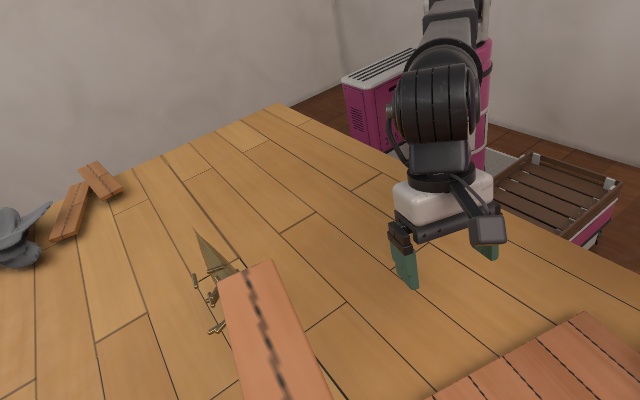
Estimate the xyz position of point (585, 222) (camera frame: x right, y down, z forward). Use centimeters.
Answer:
(85.5, 7.2, 122.2)

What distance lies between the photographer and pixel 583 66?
1742mm

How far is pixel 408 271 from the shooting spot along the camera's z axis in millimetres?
417

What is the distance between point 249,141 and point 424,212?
80.6 cm

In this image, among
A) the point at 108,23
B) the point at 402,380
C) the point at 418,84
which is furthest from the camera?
the point at 108,23

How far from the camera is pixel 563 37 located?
1752mm

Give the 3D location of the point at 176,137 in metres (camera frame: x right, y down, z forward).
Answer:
(-1.035, -0.451, 2.737)

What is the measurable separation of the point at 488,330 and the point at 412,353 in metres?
0.107

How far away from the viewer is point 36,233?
0.940 metres

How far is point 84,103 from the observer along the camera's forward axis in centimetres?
233.9

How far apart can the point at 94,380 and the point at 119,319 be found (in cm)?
10.9

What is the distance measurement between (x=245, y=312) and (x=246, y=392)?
0.143ft

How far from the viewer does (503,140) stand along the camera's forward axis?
2.151 metres

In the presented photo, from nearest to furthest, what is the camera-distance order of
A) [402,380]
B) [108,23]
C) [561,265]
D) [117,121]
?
[402,380]
[561,265]
[108,23]
[117,121]

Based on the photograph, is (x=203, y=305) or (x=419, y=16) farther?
(x=419, y=16)

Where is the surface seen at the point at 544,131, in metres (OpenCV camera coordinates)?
(1.216, -0.371, 2.055)

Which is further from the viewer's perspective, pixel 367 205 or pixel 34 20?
pixel 34 20

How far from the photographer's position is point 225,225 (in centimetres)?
80.9

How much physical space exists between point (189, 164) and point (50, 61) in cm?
174.5

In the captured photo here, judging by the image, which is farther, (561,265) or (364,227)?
(364,227)

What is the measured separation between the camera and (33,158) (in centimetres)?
231.0

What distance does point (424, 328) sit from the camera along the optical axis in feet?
1.735

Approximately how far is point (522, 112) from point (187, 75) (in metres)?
2.126
